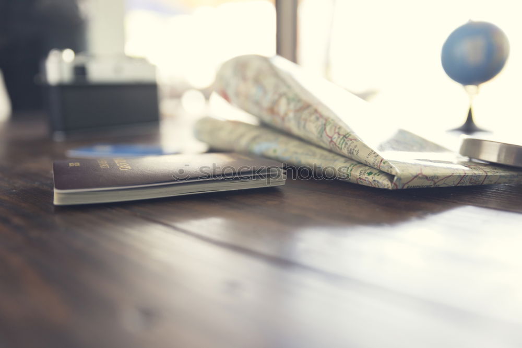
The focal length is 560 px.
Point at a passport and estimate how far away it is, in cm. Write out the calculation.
Location: (161, 176)
Edge pixels: (54, 182), (283, 170)
Size in pixels = √((283 − 54)² + (182 − 170)²) = 229 px
Physical size ≈ 13.6 cm
Distance from the camera = focal length × physical size ÷ size in pixels = 560 × 13.6 ÷ 229 = 33.3 cm
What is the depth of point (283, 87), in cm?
39.9
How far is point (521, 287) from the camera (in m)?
0.25
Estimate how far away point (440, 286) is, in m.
0.25
